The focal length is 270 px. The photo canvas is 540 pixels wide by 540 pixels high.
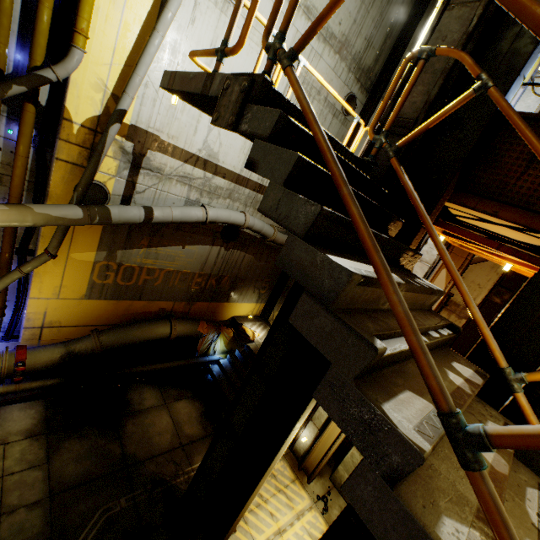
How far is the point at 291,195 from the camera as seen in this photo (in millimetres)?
1813

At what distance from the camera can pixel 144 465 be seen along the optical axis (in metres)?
6.96

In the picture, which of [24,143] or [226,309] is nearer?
[24,143]

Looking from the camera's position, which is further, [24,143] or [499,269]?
[499,269]

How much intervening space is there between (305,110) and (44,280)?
8.87 meters

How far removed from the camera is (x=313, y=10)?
8.26 m

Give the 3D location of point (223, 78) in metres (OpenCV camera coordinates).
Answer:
(-0.45, -1.86, 2.62)

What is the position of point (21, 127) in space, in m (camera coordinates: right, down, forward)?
(-5.48, -3.13, 5.95)

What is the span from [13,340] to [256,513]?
8770 mm

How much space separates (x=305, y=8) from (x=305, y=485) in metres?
14.5

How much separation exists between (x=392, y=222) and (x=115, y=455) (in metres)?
8.41

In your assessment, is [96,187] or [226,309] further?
[226,309]

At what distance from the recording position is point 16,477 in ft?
18.8

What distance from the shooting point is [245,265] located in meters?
12.0

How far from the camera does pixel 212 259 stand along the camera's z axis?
1074 centimetres

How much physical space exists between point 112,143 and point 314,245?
7.53 m

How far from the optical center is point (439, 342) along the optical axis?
232cm

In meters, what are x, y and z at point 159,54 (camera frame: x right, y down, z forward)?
(-2.71, -5.31, 6.66)

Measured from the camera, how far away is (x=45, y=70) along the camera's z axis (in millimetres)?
5449

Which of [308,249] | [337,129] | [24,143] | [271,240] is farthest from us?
[337,129]

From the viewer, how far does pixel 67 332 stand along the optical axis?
8789 mm

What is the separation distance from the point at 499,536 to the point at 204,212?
8210mm

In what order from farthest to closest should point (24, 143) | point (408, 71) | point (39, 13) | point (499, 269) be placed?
point (499, 269)
point (24, 143)
point (39, 13)
point (408, 71)
